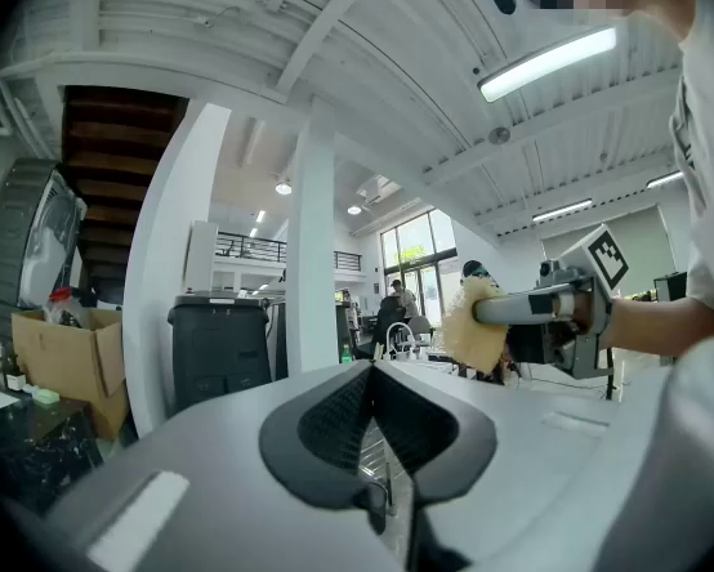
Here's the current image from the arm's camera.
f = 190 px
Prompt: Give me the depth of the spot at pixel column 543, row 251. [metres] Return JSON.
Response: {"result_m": 3.63}

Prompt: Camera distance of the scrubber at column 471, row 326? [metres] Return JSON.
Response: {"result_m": 0.18}

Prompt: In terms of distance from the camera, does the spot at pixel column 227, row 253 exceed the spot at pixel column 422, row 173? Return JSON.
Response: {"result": true}

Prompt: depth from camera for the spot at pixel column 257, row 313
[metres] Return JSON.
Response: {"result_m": 1.13}

